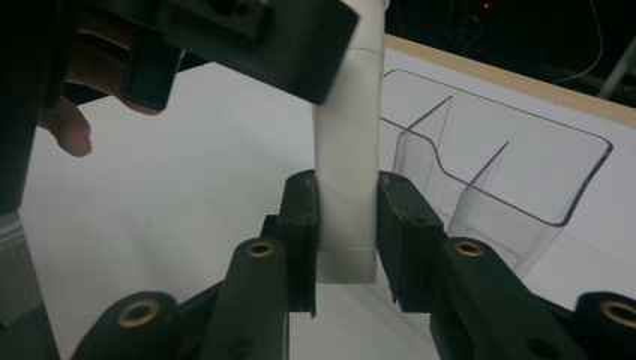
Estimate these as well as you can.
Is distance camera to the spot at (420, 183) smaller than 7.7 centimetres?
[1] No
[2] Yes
[1] No
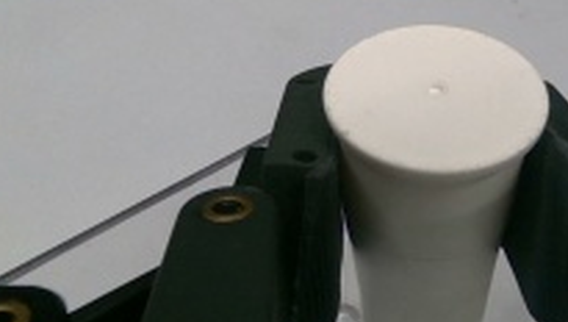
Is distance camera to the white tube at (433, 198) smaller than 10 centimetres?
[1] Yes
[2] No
[1] Yes
